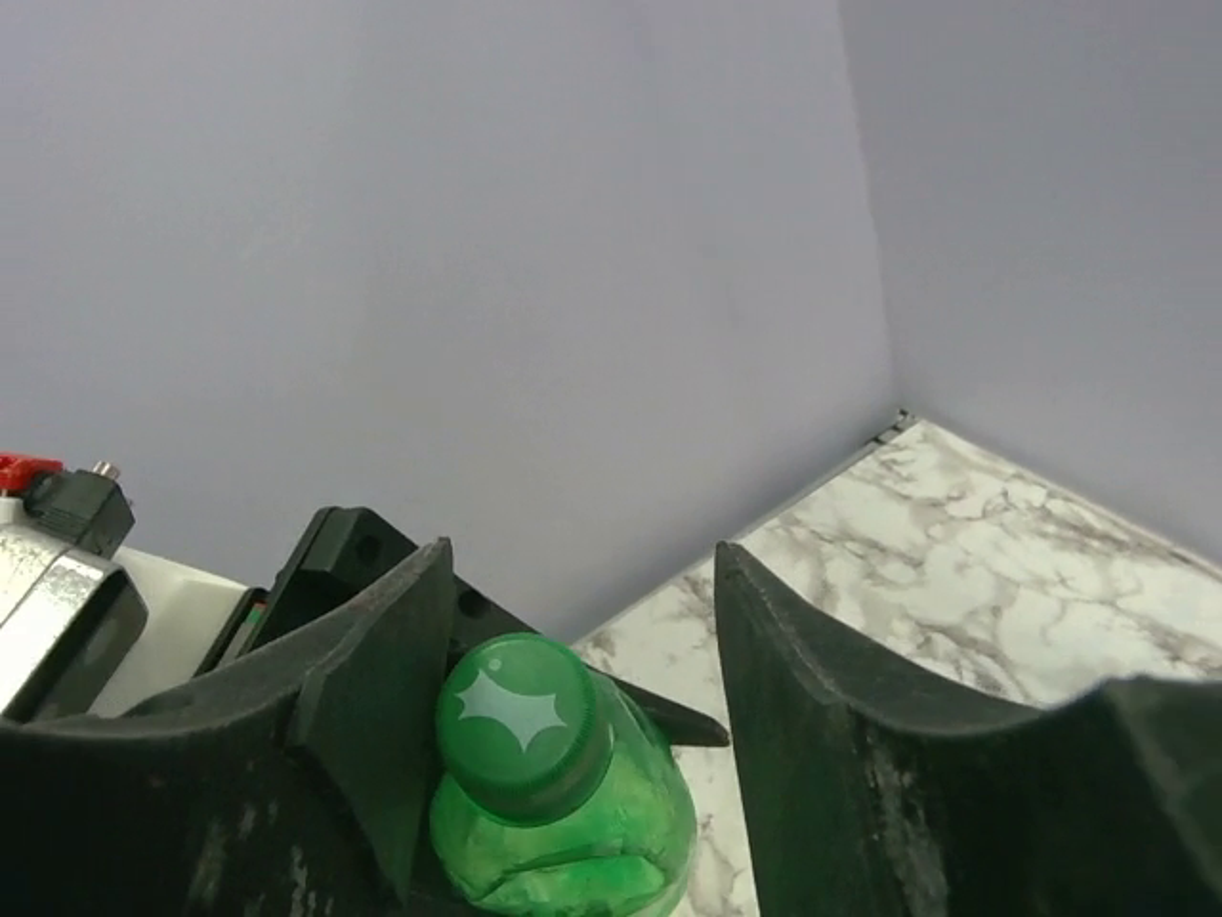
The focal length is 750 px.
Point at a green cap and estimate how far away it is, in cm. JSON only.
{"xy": [524, 734], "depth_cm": 12.5}
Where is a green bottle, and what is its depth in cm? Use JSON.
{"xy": [562, 816], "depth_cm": 13.8}
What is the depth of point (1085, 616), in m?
0.669
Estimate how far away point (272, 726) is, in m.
0.071
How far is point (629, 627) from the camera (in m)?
0.830
